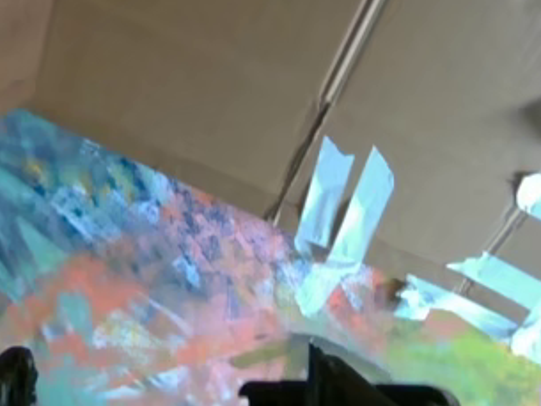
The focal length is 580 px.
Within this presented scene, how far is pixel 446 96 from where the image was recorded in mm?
801

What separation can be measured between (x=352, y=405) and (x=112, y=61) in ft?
2.765

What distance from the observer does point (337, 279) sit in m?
0.964

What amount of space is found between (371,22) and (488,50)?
0.487 feet

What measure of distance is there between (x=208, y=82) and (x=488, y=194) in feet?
1.391

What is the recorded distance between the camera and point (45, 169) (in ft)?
3.181

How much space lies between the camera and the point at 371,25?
77.1 centimetres

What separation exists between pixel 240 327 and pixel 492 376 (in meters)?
0.414

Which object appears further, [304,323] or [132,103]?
[304,323]

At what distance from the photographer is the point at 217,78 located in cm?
83.4

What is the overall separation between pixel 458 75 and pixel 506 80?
0.057 meters

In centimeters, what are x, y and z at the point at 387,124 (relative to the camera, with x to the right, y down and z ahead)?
(15.8, -10.9, 83.0)

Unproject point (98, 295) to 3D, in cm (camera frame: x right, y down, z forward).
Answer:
(-33.1, 17.8, 108.2)

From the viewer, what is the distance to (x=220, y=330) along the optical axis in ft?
3.486

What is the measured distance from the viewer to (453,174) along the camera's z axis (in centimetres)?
85.1

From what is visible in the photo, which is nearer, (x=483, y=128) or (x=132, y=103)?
(x=483, y=128)

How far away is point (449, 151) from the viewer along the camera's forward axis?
0.837m

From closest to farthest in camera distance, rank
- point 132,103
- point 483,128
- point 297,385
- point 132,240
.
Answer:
point 297,385
point 483,128
point 132,103
point 132,240

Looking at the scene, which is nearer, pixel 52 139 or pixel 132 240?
pixel 52 139

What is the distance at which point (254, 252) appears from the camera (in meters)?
0.969

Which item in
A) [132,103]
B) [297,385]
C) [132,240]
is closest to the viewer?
[297,385]

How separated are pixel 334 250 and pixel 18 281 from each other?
2.072 feet

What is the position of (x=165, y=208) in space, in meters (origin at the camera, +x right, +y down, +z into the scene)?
(-0.178, 0.009, 0.963)
